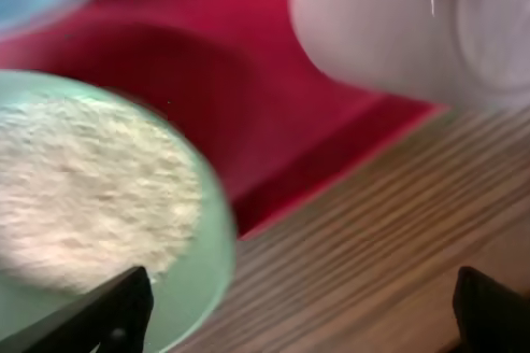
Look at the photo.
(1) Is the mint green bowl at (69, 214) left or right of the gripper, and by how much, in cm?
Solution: 9.9 cm to the left to line up with the mint green bowl at (69, 214).
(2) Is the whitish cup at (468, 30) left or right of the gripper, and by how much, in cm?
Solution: 3.9 cm to the right to line up with the whitish cup at (468, 30).
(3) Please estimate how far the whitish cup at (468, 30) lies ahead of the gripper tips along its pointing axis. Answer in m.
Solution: The whitish cup at (468, 30): 0.016 m.
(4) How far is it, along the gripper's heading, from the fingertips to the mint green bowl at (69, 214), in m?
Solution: 0.050 m along the approach axis.
